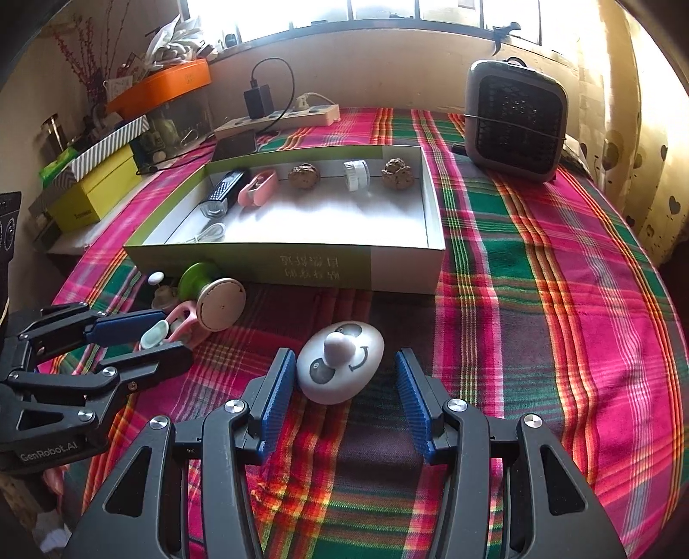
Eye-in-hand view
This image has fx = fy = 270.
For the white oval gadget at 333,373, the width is 43 mm.
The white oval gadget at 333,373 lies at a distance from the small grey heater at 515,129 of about 283 mm.
